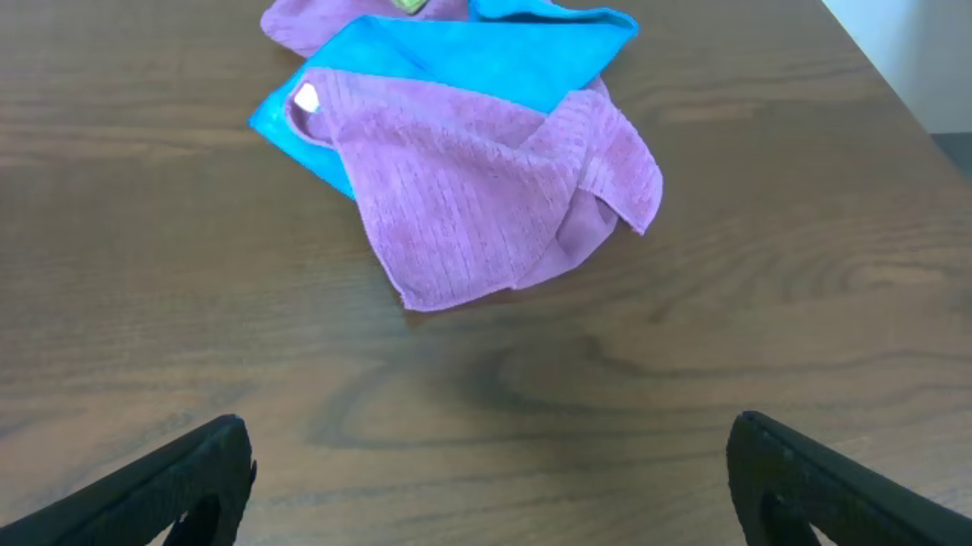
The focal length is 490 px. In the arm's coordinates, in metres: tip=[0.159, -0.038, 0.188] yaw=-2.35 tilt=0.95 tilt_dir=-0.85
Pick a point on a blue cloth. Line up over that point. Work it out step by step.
Blue cloth: at (457, 53)
Spot straight below the gripper: (441, 513)
Error right in the picture: about -0.006 m (as if seen from straight overhead; perspective puts the point's pixel right of the landing spot)
Error up in the picture: about 0.321 m
Picture right, in the arm's axes = (cos(yaw), sin(yaw)) = (cos(-2.35), sin(-2.35)) = (-0.703, -0.711)
Picture up, in the arm's axes = (-sin(yaw), cos(yaw)) = (0.711, -0.703)
Move = error right * picture right + error up * picture up = -0.006 * (-0.703, -0.711) + 0.321 * (0.711, -0.703) = (0.232, -0.221) m
New position = tip + move = (0.159, -0.038) + (0.232, -0.221) = (0.391, -0.259) m
Distance to move = sqrt(0.232^2 + (-0.221)^2) = 0.320 m
Lined up before moving (within 0.02 m)? 0.320 >= 0.02, so no
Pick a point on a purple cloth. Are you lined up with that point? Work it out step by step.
Purple cloth: at (486, 199)
Spot straight below the gripper: (441, 513)
Error right in the picture: about 0.020 m
Error up in the picture: about 0.191 m
Picture right, in the arm's axes = (cos(yaw), sin(yaw)) = (cos(-2.35), sin(-2.35)) = (-0.703, -0.711)
Picture up, in the arm's axes = (-sin(yaw), cos(yaw)) = (0.711, -0.703)
Move = error right * picture right + error up * picture up = 0.020 * (-0.703, -0.711) + 0.191 * (0.711, -0.703) = (0.122, -0.148) m
New position = tip + move = (0.159, -0.038) + (0.122, -0.148) = (0.281, -0.186) m
Distance to move = sqrt(0.122^2 + (-0.148)^2) = 0.192 m
Lined up (within 0.02 m)? 0.192 >= 0.02, so no
